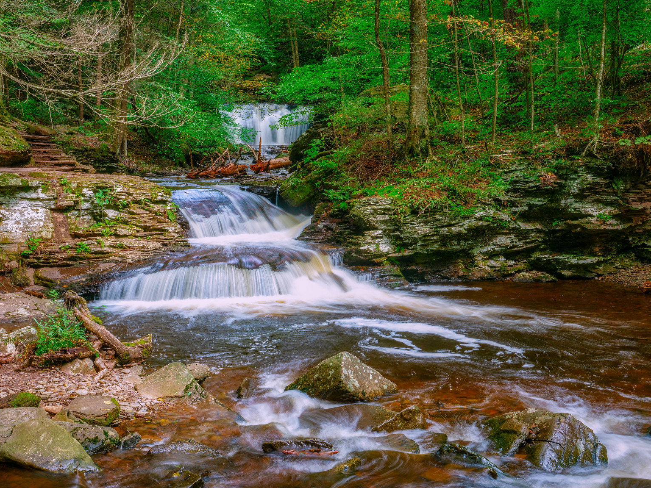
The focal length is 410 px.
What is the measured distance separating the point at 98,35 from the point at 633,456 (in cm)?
947

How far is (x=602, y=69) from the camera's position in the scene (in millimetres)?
9292

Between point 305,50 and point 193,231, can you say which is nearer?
point 193,231

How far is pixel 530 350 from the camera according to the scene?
603 cm

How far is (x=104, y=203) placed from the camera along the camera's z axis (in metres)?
9.37

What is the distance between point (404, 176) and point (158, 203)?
634 cm

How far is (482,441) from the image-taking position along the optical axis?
3674 millimetres

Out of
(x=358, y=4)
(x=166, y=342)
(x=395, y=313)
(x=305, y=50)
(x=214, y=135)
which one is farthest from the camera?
(x=305, y=50)

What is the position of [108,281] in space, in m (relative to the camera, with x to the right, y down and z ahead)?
(-4.28, 0.74, 8.30)

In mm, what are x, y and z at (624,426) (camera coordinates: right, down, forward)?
(2915, 1779, 3909)

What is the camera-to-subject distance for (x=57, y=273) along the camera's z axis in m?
8.10

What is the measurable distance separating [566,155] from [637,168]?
153 centimetres

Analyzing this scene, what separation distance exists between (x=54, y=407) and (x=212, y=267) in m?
5.35

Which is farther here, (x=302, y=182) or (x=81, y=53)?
(x=302, y=182)

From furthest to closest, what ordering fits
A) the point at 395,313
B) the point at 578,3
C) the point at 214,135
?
the point at 214,135 > the point at 578,3 > the point at 395,313

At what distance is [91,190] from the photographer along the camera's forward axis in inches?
369

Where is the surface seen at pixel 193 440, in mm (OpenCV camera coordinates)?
(-1134, 1695, 3600)

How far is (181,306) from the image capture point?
811 cm

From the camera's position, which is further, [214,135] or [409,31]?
[214,135]

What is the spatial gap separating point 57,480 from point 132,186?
8521mm

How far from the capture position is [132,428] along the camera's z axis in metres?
3.69

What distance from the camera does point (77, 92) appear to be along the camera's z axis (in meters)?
6.31

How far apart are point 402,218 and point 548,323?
12.9 feet
